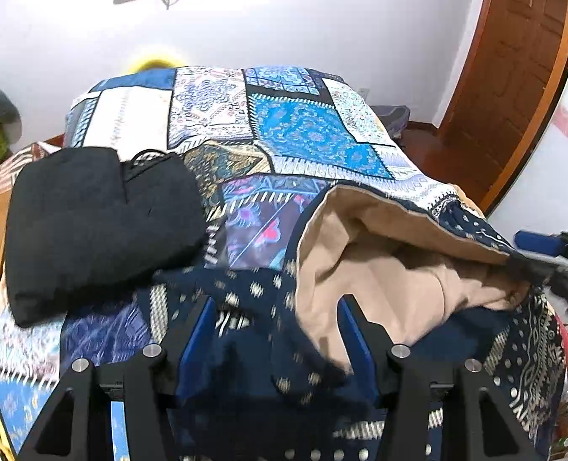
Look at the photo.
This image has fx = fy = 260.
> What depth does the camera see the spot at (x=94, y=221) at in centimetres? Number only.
20.0
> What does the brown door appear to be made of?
Wood
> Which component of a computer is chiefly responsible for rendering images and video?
The graphics processing unit (GPU)
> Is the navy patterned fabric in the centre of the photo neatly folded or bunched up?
Bunched up
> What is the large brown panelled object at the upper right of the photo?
A door
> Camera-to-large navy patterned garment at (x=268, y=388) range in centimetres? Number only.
17.6
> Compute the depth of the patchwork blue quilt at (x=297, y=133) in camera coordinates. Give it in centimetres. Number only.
50.3
